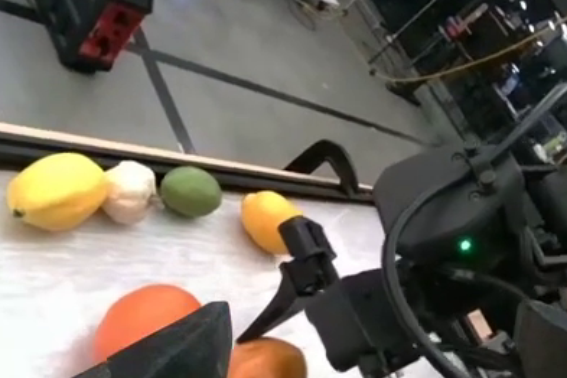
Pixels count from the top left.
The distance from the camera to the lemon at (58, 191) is 30.3cm.
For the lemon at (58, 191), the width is 6.1cm.
